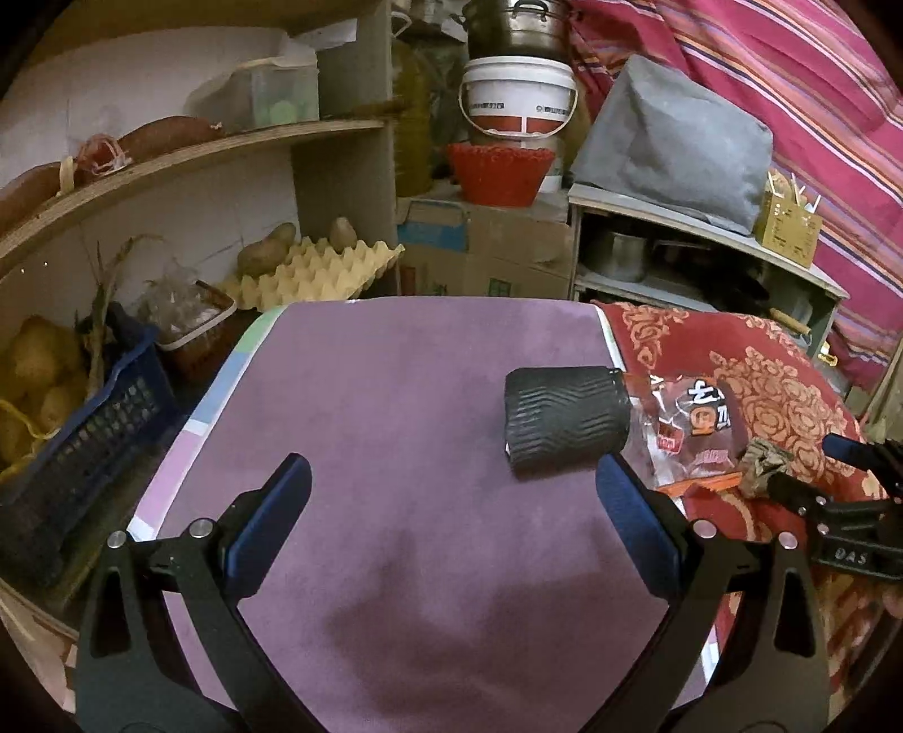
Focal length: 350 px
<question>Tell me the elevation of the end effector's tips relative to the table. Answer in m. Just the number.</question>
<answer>0.075</answer>
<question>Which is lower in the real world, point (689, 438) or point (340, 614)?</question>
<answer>point (340, 614)</answer>
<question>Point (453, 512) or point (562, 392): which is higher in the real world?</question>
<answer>point (562, 392)</answer>
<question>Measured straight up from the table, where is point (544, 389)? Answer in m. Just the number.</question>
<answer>0.045</answer>
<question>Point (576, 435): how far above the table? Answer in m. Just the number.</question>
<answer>0.035</answer>
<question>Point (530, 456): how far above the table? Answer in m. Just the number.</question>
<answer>0.027</answer>
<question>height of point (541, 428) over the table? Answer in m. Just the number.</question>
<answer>0.038</answer>
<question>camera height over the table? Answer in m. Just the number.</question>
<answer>0.183</answer>
